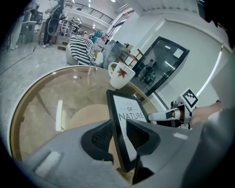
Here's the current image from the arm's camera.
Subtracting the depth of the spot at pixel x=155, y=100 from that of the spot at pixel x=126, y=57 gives 43.1 centimetres.
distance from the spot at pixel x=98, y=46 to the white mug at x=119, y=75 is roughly 224.0 centimetres
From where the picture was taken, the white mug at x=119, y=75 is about 19.9 centimetres away.
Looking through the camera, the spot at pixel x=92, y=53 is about 92.3 centimetres away.
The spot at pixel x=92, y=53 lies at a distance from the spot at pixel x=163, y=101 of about 170.3 centimetres.
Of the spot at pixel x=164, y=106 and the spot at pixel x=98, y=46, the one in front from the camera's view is the spot at pixel x=164, y=106.
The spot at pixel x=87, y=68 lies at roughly 22.0 centimetres from the camera.
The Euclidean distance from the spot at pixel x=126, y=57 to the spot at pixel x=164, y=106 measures 150.2 centimetres.
